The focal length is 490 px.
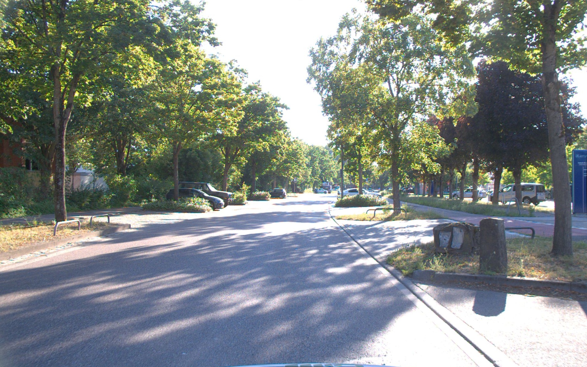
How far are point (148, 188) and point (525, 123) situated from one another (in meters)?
29.3

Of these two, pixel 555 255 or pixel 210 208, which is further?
pixel 210 208

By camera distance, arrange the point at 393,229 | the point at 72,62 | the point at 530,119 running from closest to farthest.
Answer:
the point at 393,229, the point at 72,62, the point at 530,119

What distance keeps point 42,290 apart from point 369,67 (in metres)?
18.0

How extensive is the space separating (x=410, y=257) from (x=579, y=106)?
89.0 feet

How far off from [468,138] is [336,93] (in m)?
16.4

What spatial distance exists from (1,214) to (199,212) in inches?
433

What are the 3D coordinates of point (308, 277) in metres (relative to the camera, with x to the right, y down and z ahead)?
(0.17, 1.53, 8.18)

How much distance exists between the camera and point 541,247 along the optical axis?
32.7 ft

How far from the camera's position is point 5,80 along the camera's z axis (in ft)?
55.4

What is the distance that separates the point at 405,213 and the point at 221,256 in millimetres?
14284

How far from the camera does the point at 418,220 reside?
2060 cm

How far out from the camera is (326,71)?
903 inches

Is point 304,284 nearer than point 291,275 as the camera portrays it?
Yes

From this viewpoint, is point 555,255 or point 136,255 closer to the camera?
point 555,255

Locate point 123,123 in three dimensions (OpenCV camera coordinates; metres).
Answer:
(-12.39, -3.82, 34.88)

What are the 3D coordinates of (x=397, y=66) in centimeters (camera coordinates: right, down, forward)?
(423, -464, 2108)

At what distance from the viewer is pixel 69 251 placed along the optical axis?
11941mm

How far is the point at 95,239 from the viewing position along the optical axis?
14.3 m

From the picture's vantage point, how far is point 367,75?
25.3 meters

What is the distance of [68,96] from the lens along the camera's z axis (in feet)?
58.3

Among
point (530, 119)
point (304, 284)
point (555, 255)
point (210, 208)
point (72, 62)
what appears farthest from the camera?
point (210, 208)

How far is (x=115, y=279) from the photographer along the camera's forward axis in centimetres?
766
